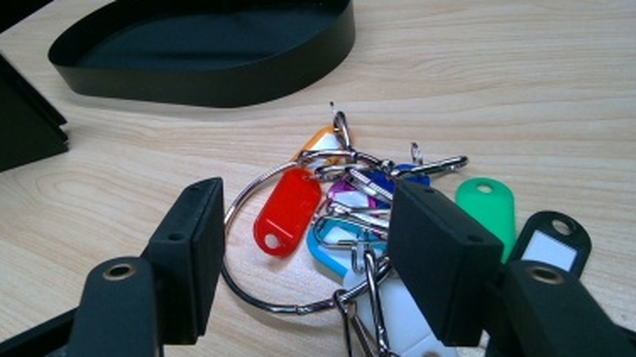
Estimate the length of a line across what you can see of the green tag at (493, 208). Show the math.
Physical size ≈ 3.2 cm
Opposite edges: (470, 179), (515, 236)
Size in pixels = √((515 − 470)² + (236 − 179)²) = 73 px
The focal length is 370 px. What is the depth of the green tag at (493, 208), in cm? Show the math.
Depth = focal length × physical size ÷ size in pixels = 370 × 3.2 ÷ 73 = 16.2 cm
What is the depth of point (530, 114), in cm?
18.4
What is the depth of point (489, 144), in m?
0.178
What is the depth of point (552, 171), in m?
0.159
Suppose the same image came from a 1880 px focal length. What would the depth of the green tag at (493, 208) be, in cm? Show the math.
Depth = focal length × physical size ÷ size in pixels = 1880 × 3.2 ÷ 73 = 82.4 cm
